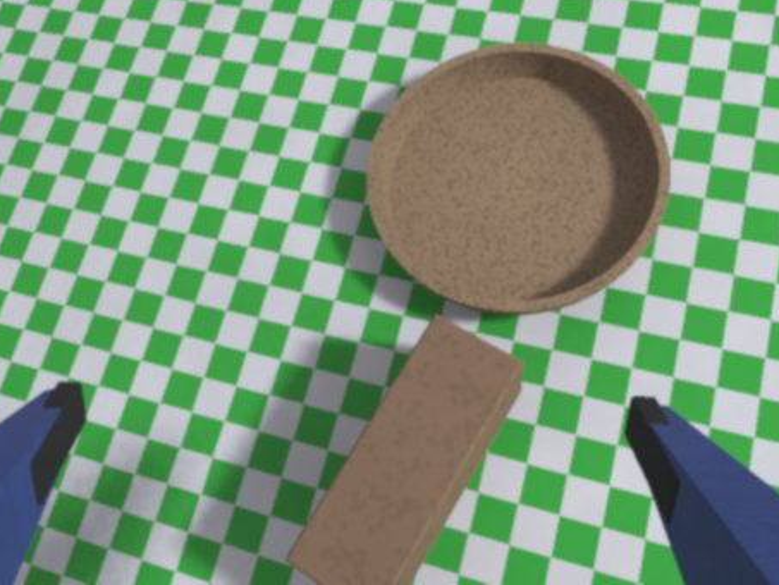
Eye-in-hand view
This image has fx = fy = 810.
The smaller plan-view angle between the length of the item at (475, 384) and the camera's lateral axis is 58°.
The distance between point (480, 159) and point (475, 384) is 11.1 centimeters.
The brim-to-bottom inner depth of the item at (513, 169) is 1.4 centimeters.
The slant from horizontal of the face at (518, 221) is 0°.
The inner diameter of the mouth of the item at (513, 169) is 10.6 centimeters.
